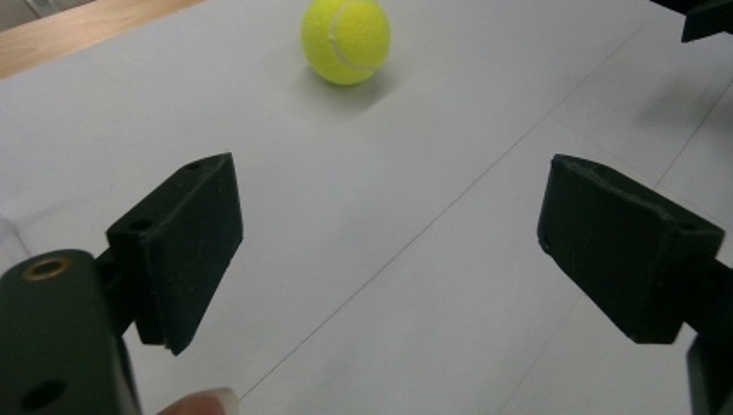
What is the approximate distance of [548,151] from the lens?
0.282 m

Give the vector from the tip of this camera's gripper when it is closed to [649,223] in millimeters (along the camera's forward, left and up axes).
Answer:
(-38, -48, -8)

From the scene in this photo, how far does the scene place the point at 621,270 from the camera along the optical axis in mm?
76

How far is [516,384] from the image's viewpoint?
191 millimetres

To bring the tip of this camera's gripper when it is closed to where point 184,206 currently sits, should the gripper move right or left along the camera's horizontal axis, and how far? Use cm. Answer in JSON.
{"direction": "left", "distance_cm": 4.1}

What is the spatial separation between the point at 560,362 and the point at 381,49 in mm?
228

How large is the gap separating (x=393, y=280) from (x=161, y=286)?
0.519 feet

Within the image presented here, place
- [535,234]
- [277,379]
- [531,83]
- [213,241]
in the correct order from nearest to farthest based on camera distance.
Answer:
[213,241] → [277,379] → [535,234] → [531,83]

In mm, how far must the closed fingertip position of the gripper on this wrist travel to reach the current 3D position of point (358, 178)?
146

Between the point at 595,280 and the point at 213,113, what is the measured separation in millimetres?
265

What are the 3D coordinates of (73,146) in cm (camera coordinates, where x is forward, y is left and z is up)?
(24.8, 19.5, 4.1)

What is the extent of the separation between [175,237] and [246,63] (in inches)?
10.73

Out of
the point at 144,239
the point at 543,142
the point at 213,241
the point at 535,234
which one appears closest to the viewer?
the point at 144,239

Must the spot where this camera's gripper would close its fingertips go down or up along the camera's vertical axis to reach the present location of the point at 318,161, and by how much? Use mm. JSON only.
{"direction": "up", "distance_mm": 27}

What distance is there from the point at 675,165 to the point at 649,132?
3.5cm

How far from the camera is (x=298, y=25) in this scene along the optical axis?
339 mm

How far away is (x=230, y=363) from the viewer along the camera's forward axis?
0.184 m

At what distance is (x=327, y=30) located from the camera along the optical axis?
25.2cm

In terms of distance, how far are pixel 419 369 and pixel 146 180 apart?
7.87 inches

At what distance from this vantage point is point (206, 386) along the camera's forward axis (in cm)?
17.8

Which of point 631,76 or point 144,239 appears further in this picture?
point 631,76

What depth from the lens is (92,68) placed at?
291mm

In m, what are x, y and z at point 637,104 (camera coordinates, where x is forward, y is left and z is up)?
(0.320, -0.233, 0.089)

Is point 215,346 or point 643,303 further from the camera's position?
point 215,346

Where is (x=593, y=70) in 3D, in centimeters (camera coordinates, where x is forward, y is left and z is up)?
(34.1, -20.8, 12.6)

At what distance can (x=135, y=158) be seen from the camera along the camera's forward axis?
246mm
